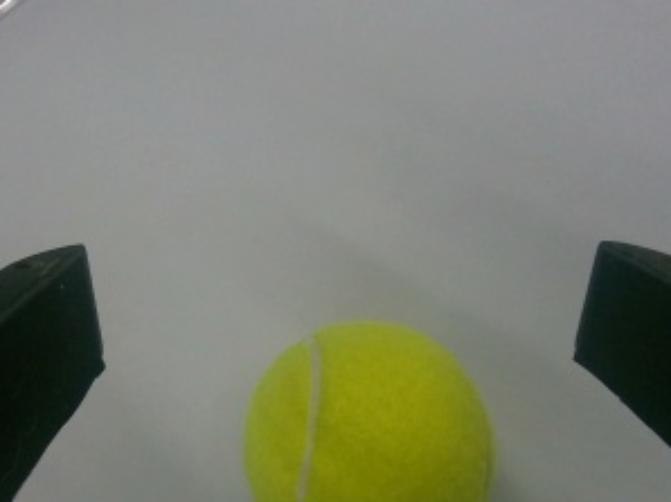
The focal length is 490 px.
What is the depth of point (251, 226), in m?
0.214
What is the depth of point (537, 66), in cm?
22.0
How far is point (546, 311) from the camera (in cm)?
17.2
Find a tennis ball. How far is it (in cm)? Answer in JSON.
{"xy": [368, 433], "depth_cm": 10.6}
